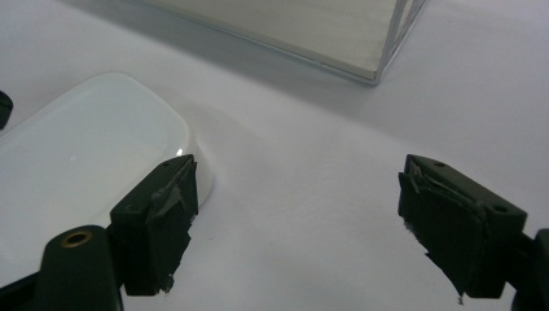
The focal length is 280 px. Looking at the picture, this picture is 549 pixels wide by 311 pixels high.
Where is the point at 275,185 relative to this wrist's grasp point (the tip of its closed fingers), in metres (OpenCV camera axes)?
(-0.008, 0.017, 0.100)

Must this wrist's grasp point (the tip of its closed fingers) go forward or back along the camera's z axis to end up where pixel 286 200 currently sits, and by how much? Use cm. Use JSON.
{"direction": "forward", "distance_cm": 9.3}

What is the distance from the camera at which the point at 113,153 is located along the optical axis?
6.56 inches

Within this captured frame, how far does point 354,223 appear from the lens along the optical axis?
7.56 inches

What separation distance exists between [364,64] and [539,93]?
0.466 feet

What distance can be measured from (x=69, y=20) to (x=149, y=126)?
307mm

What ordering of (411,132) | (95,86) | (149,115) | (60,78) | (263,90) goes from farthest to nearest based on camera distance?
(60,78) → (263,90) → (411,132) → (95,86) → (149,115)

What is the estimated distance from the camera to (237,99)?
0.260 metres

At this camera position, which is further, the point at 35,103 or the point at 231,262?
the point at 35,103

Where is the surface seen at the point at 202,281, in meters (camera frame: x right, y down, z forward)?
(-0.047, 0.083, 0.184)

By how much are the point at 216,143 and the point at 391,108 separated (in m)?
0.150

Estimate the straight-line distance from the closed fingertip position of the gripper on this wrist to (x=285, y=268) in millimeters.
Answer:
97

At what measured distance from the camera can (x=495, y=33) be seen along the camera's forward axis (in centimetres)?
26.8

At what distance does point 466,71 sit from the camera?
0.814 feet

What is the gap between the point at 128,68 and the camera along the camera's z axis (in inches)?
11.76

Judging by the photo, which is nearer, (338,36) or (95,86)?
(95,86)

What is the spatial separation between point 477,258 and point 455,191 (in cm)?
1.7

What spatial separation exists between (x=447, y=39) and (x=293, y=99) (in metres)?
0.164

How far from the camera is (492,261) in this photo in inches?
2.57

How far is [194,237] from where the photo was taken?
19.9 centimetres

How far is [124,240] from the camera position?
0.065 m

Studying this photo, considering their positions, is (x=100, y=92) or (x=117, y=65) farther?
(x=117, y=65)

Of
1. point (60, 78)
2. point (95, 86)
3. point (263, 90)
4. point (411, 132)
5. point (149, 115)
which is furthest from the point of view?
point (60, 78)

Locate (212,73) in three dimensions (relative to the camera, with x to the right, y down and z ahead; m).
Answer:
(-0.061, -0.082, 0.281)

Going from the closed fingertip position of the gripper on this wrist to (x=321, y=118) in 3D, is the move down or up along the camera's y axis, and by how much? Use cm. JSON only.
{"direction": "up", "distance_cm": 3.8}

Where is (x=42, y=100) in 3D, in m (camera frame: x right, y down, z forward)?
(-0.238, -0.056, 0.286)

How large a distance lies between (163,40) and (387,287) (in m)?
0.319
